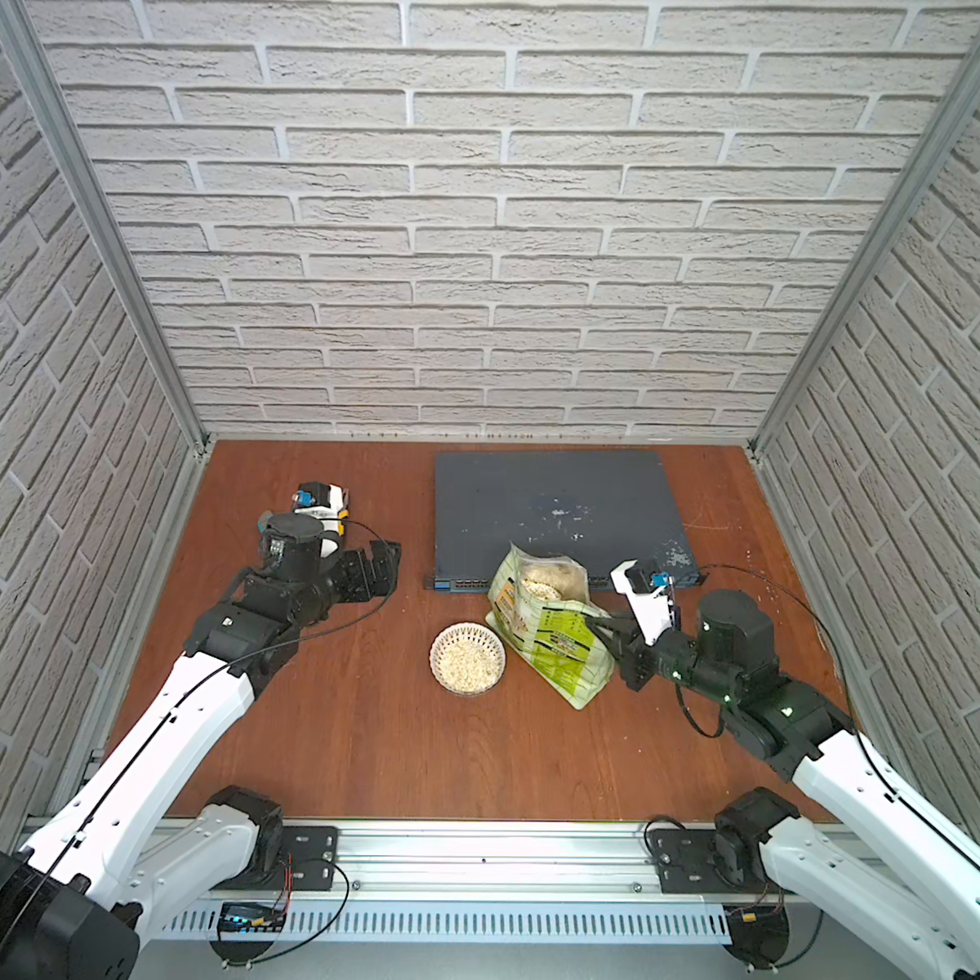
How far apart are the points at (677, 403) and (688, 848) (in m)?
0.795
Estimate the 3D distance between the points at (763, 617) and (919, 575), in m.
0.458
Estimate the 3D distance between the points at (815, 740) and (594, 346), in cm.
75.3
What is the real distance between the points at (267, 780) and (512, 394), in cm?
79.8
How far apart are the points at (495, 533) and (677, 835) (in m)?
0.510
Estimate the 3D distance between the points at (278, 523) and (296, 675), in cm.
41.1
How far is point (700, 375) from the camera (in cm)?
114.6
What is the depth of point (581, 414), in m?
1.224
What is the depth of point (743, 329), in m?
1.070
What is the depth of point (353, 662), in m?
0.931
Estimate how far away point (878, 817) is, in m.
0.483
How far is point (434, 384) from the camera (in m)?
1.162
